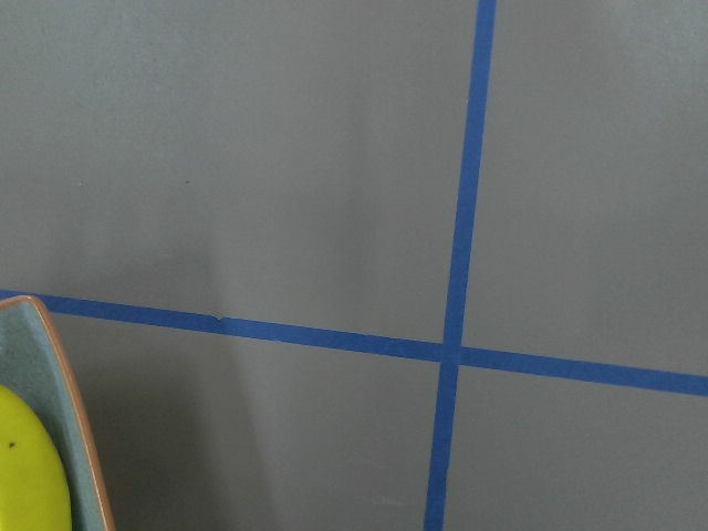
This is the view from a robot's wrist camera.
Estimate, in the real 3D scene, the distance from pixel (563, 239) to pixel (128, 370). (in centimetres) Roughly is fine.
26
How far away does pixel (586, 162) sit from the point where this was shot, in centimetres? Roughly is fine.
28
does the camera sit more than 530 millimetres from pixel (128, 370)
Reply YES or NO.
NO
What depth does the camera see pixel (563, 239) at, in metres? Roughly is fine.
0.28
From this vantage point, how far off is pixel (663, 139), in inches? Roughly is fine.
11
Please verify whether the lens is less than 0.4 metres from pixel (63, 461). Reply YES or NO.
YES
